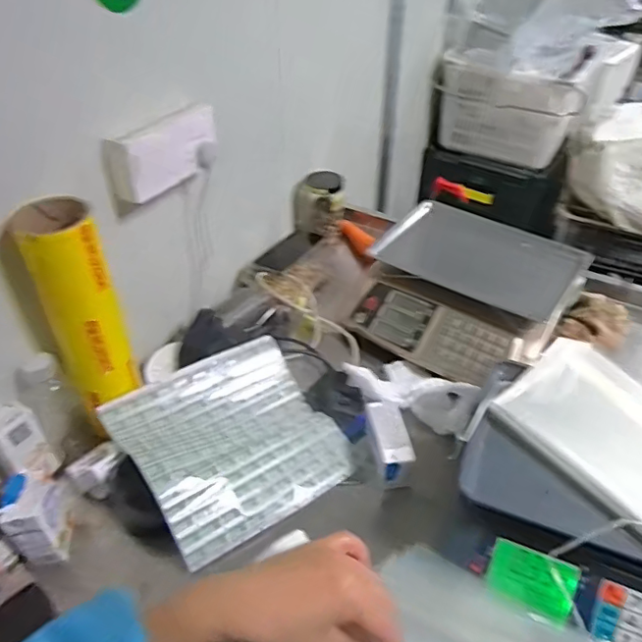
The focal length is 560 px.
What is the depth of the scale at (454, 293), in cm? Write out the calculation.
Endpoints: (368, 251), (562, 315)
Actual span ≈ 37.5 cm
Span in the image = √((562 − 368)² + (315 − 251)²) = 204 px
Depth = focal length × actual span / span in the image = 560 × 37.5 / 204 = 102.9 cm
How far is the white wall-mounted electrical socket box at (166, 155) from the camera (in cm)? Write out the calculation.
Endpoints: (109, 178), (216, 134)
Actual span ≈ 17.0 cm
Span in the image = √((216 − 109)² + (178 − 134)²) = 116 px
Depth = focal length × actual span / span in the image = 560 × 17.0 / 116 = 82.1 cm
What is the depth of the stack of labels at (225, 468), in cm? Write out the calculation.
Endpoints: (169, 531), (341, 430)
Actual span ≈ 28.7 cm
Span in the image = √((341 − 169)² + (531 − 430)²) = 199 px
Depth = focal length × actual span / span in the image = 560 × 28.7 / 199 = 80.8 cm
